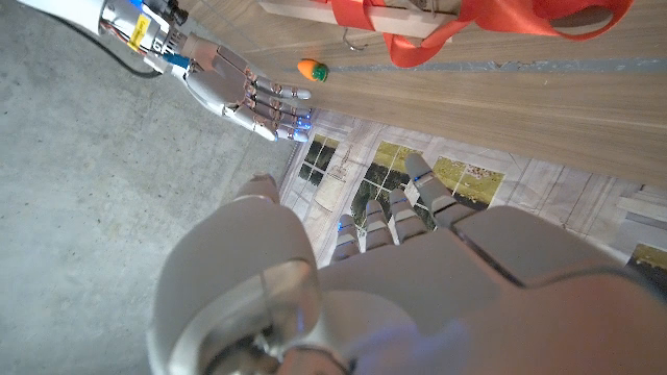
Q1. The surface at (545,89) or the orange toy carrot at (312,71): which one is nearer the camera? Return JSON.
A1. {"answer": "surface at (545,89)"}

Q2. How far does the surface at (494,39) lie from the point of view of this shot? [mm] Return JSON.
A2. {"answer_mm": 265}

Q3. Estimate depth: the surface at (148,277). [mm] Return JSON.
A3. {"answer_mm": 963}

